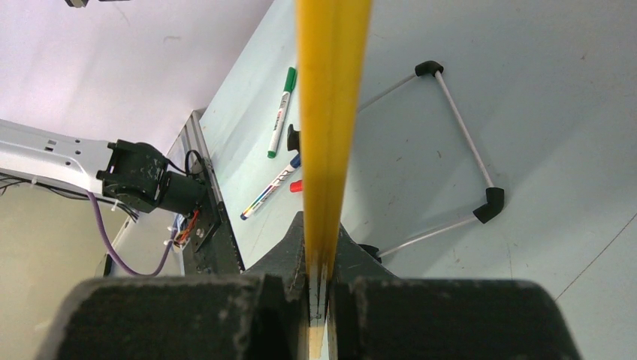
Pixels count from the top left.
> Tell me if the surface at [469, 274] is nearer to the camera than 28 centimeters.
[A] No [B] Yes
B
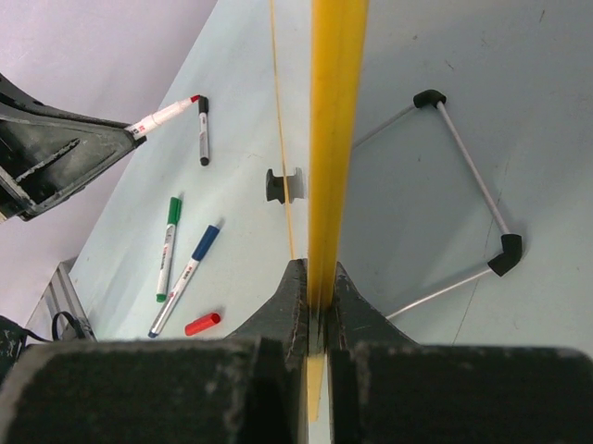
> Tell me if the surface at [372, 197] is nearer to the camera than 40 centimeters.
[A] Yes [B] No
A
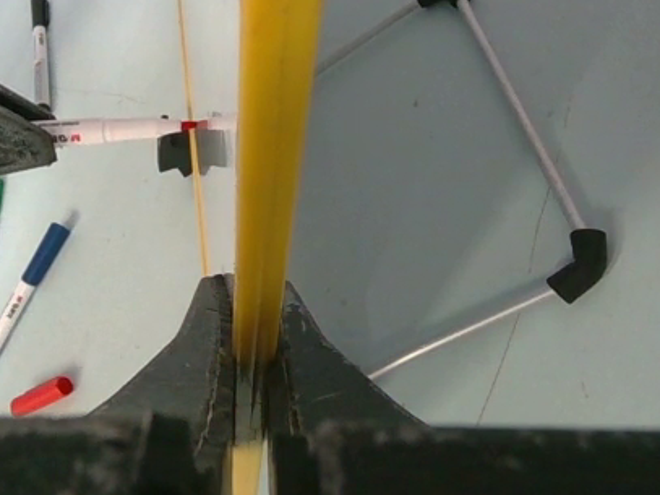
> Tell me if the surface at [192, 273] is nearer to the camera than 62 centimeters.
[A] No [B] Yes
B
